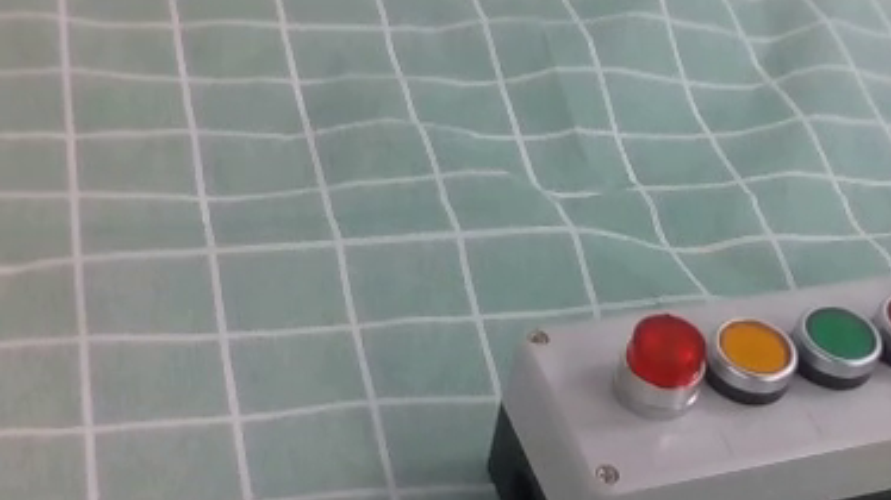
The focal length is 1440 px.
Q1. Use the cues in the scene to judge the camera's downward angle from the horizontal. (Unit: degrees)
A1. approx. 42 deg

